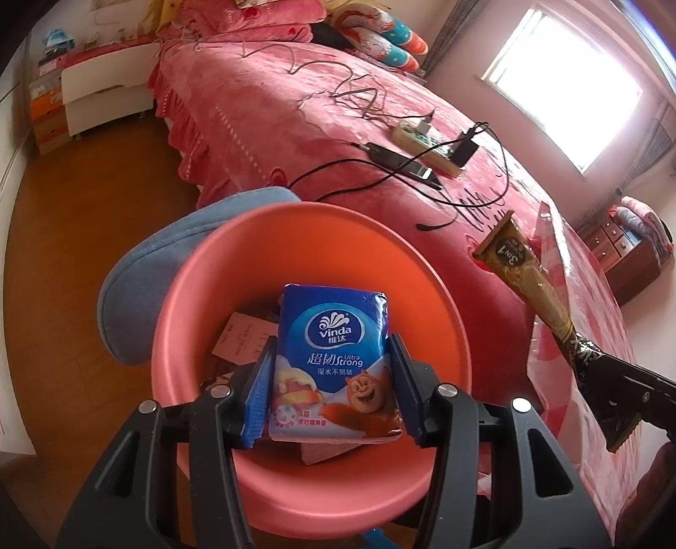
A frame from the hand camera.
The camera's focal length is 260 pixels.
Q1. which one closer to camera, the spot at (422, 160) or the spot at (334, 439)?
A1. spot at (334, 439)

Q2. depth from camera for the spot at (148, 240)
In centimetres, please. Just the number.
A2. 16.0

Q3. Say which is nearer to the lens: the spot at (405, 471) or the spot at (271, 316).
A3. spot at (405, 471)

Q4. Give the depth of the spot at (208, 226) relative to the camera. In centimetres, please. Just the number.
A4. 18.7

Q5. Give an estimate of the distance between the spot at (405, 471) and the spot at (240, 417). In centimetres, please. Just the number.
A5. 12.8

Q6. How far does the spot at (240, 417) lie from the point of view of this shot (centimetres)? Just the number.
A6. 6.9

